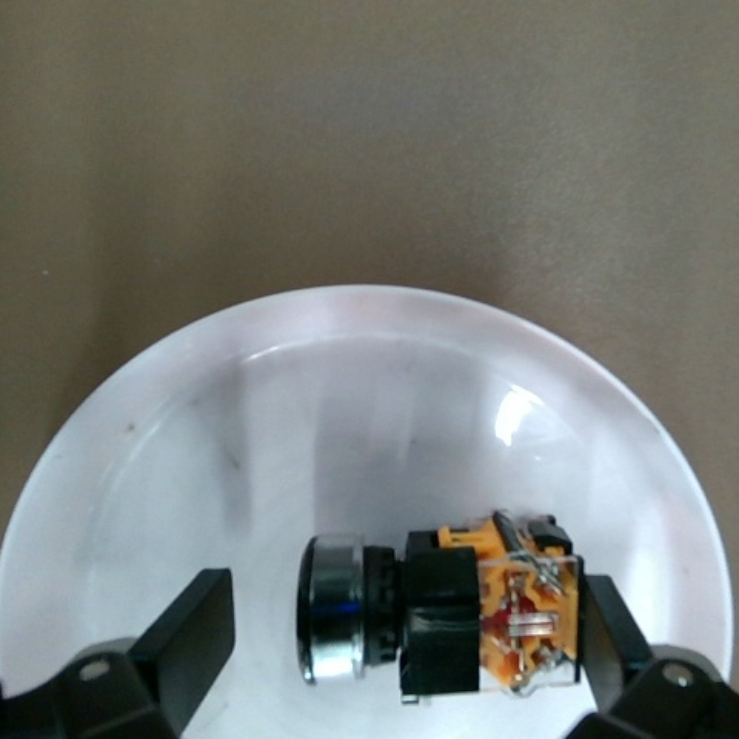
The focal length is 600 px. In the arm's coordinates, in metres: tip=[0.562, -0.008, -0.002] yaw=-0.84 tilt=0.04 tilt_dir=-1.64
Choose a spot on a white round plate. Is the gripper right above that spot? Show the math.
White round plate: pixel (381, 414)
Spot straight below the gripper: (412, 588)
Gap right in the picture ≈ -0.007 m
Gap up in the picture ≈ 0.049 m
Picture right, in the arm's axes = (cos(yaw), sin(yaw)) = (cos(-0.84), sin(-0.84)) = (0.667, -0.745)
Picture up, in the arm's axes = (-sin(yaw), cos(yaw)) = (0.745, 0.667)
Move = gap right * picture right + gap up * picture up = -0.007 * (0.667, -0.745) + 0.049 * (0.745, 0.667) = (0.032, 0.038) m
Goal = tip + move = (0.562, -0.008) + (0.032, 0.038) = (0.594, 0.030) m
Length of the move = sqrt(0.032^2 + 0.038^2) = 0.050 m
Lined up (within 0.02 m)? 0.050 >= 0.02, so no
